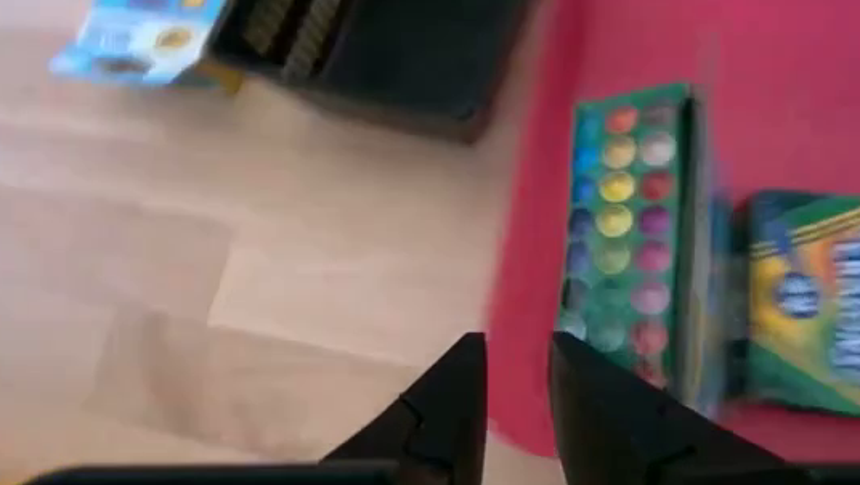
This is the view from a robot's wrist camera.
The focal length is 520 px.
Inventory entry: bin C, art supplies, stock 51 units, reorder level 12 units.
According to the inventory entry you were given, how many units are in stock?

51 units

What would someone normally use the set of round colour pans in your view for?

Painting pictures

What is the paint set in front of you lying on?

The paint set is lying on a red mat.

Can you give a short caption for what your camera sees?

A blurry view of a paint set and a colourful box on a red mat, with a dark box on a wooden surface nearby.

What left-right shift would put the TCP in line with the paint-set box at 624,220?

2.4 centimetres right

